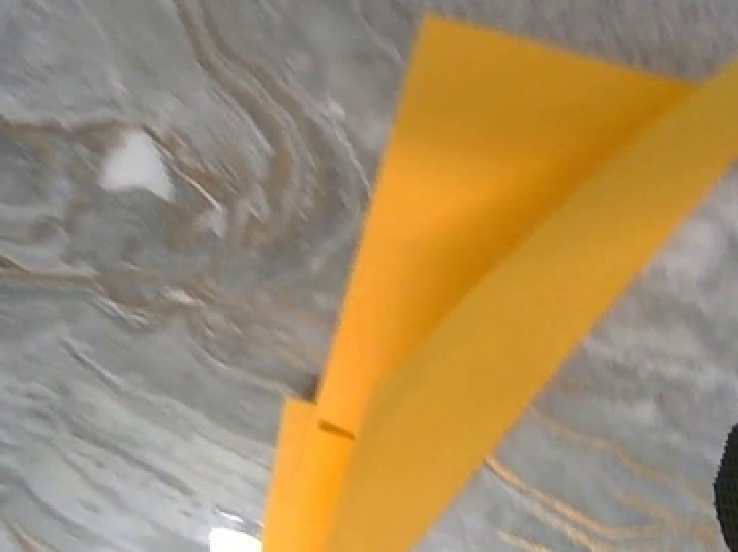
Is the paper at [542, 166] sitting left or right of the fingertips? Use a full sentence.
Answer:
Relative to my fingers, the paper at [542, 166] is on my right.
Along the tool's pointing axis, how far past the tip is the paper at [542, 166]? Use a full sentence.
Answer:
The gripper's remaining advance to be level with the paper at [542, 166] is 0.097 m.
